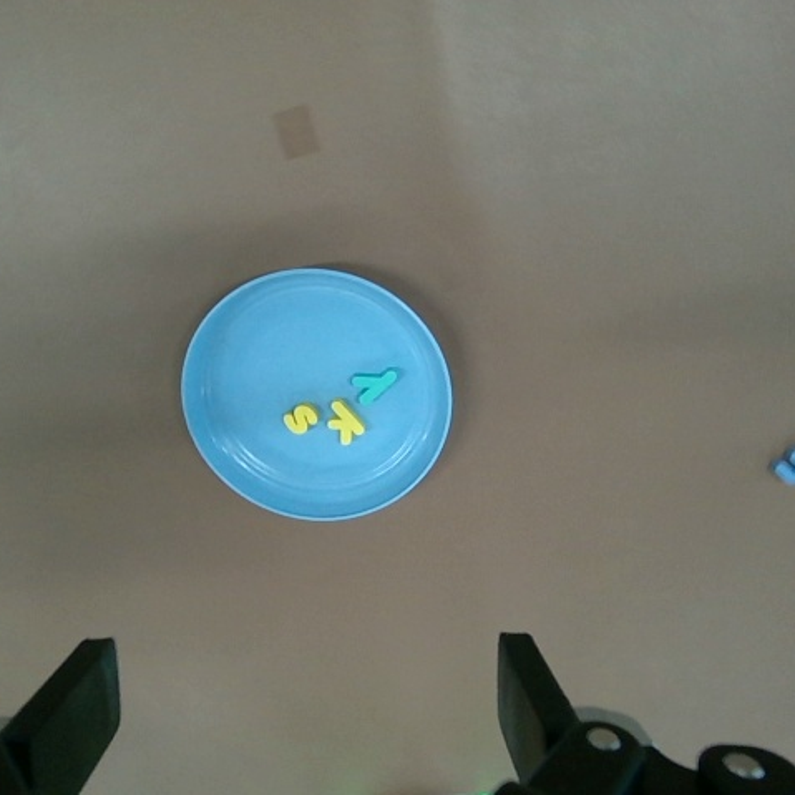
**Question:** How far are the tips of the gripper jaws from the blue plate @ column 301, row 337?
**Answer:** about 32.5 cm

